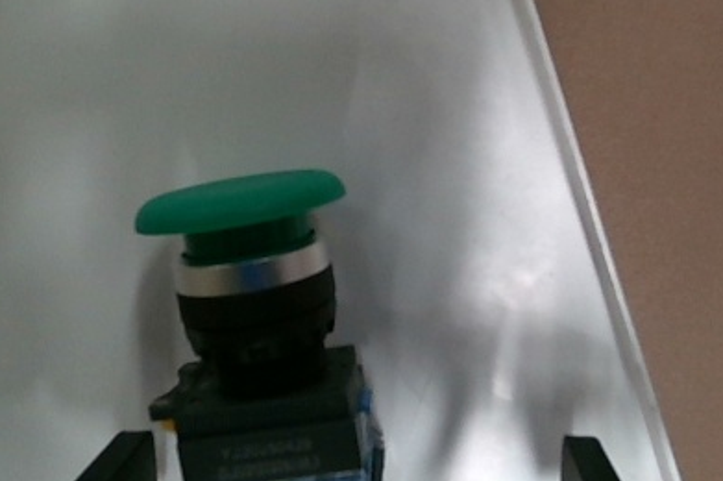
the green-capped button at (259, 359) L/R of the gripper: left
Own-frame vertical fingertip shift toward the green-capped button at (259, 359): up
distance camera to the green-capped button at (259, 359): 5.2 in
